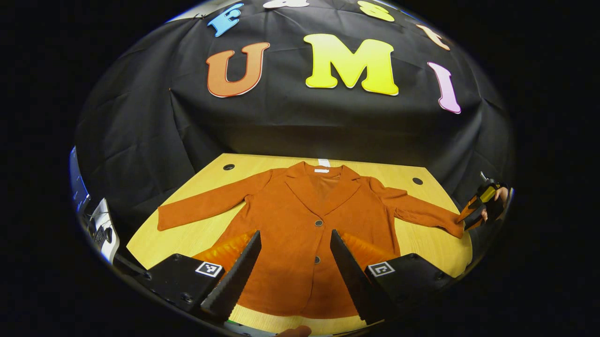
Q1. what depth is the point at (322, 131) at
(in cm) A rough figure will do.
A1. Depth: 56 cm.

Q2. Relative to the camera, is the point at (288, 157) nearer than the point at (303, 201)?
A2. no

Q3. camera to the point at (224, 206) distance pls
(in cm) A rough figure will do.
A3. I'd estimate 40 cm.

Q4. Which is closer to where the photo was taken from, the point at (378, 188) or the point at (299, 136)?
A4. It's the point at (378, 188).

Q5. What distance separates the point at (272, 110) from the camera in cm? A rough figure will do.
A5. The point at (272, 110) sits about 54 cm away.

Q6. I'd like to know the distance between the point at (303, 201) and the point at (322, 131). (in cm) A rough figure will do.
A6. Just about 32 cm.

